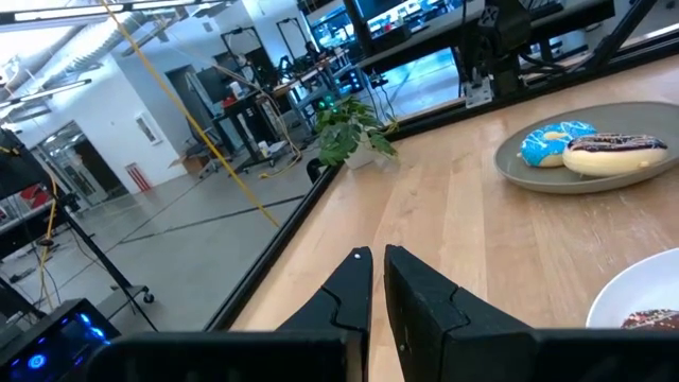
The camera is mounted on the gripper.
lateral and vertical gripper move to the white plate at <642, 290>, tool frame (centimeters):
19.3 to the right, 8.4 down
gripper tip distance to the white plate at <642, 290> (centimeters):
23.2
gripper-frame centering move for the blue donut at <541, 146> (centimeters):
22.7 to the right, 3.1 down
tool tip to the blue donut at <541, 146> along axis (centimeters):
30.7
